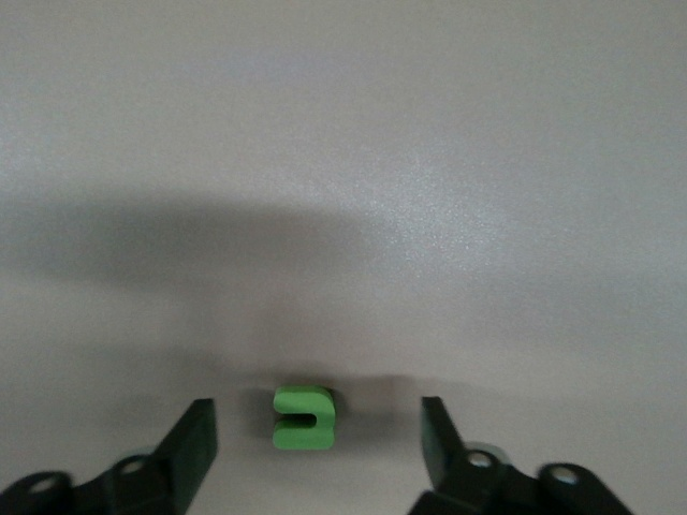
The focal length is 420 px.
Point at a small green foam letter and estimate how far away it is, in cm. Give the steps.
Location: (306, 428)
Endpoints: (303, 386), (303, 449)
Size in the image = 449 − 386 = 63 px
True size ≈ 2.4 cm
Distance from the camera = focal length × true size ÷ size in the image = 420 × 2.4 ÷ 63 = 16.0 cm
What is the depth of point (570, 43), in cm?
16.8
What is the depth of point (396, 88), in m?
0.163
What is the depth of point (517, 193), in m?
0.170
